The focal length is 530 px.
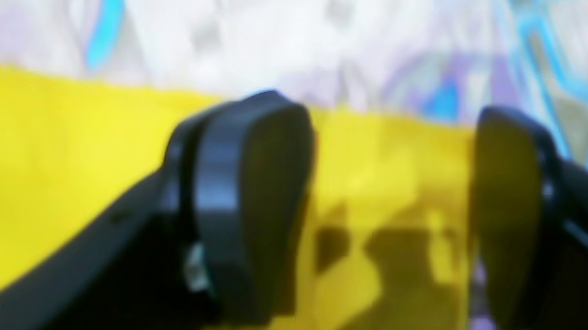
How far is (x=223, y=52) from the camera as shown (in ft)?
0.46

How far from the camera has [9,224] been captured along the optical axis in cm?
13.7

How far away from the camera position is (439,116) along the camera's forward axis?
0.14 meters

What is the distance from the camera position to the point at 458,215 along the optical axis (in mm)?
135

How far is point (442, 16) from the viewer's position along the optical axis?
142 mm

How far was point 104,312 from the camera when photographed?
73 millimetres

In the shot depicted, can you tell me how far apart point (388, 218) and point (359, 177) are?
0.042ft

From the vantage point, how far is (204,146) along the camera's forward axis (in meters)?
0.09

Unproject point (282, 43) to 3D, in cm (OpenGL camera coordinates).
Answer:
(-0.2, 3.1, -14.0)

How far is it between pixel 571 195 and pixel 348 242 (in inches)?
2.61

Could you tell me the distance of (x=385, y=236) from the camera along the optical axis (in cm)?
13.5

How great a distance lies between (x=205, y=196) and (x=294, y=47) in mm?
68

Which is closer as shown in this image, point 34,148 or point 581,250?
point 581,250

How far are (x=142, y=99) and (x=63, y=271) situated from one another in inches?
2.82

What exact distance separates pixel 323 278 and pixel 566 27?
3.92 inches

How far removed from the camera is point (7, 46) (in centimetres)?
13.9

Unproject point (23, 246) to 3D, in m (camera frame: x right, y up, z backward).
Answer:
(-0.063, -0.019, -0.137)

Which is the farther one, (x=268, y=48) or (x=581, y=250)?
(x=268, y=48)

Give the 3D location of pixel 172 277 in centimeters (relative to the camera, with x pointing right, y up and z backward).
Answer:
(-1.9, -1.8, -8.8)

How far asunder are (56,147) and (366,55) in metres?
0.08
